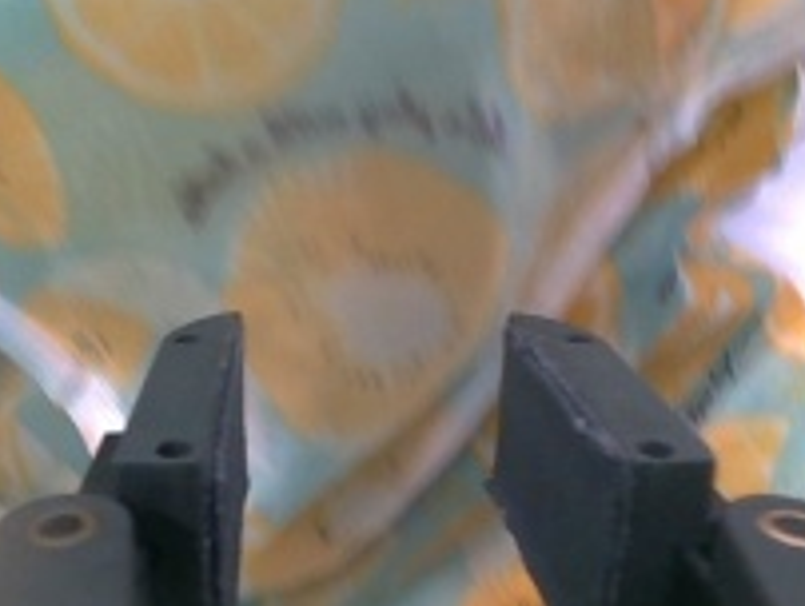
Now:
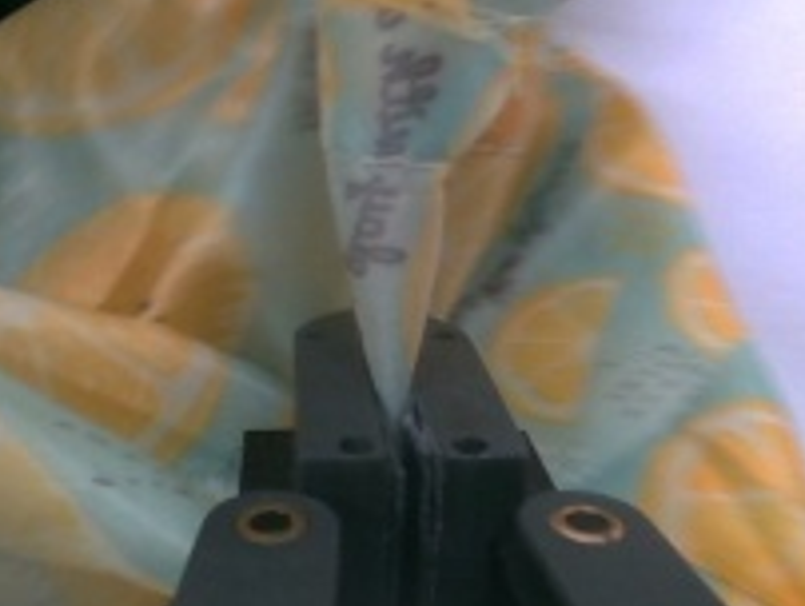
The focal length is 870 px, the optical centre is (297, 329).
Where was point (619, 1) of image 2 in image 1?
[787, 208]
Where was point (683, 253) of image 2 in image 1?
out of view
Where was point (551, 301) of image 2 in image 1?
[744, 436]
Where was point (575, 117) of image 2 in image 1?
[760, 301]
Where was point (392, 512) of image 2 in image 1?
on the gripper
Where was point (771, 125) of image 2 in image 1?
out of view
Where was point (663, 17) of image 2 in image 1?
out of view
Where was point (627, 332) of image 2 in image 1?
out of view
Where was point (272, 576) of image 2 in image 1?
on the gripper
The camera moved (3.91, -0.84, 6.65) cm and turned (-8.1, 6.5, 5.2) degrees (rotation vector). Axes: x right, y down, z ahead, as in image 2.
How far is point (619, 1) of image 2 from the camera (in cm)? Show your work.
Same point in image 1: (787, 208)
Lens distortion: small
Corrected for the turn = (787, 208) rotated by (8.1, -6.5, -5.2) degrees = (660, 50)
Disparity in y = 50 - 1 = 49 px
Pixels from centre = 50 - 329 = -279 px
Depth = (focal length * move down - pixels from centre * move ahead) / disparity = (870 * (-0.84) - (-279) * 6.65) / 49 = (-730.8 - (-1855.35)) / 49 = 1124.55 / 49 = 22.9 cm
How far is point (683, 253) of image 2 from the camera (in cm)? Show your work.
Same point in image 1: out of view, so can't triangulate
Estimated depth ~ 15.4 cm
